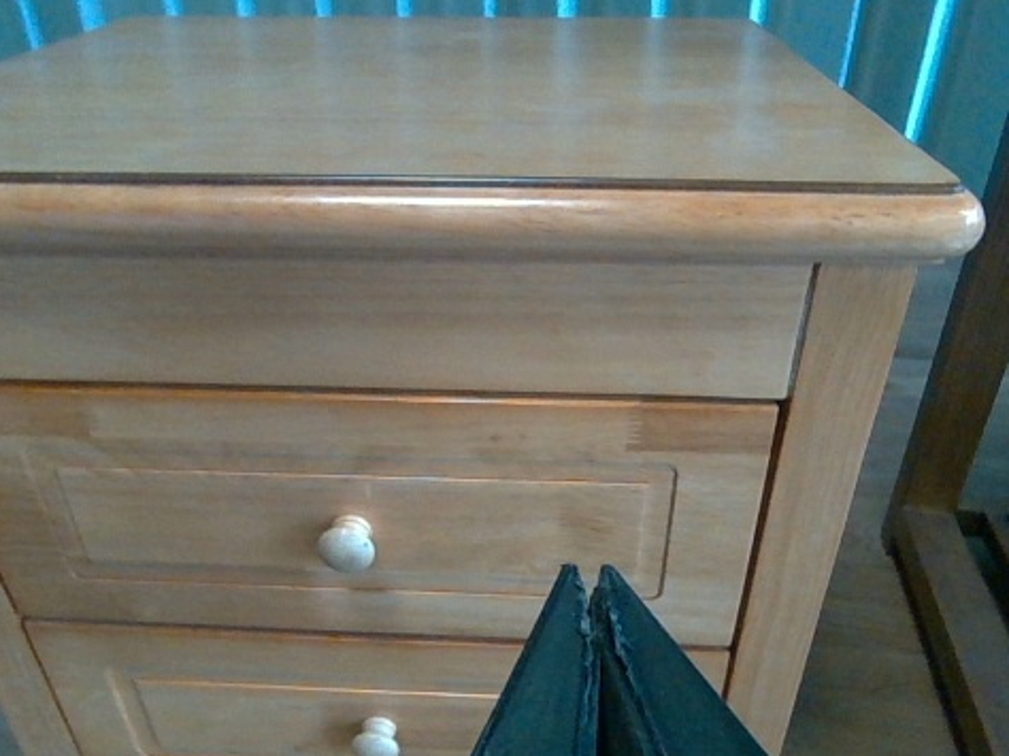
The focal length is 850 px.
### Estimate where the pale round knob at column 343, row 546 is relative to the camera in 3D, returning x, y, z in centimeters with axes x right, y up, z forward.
(-6.8, -6.5, 36.9)

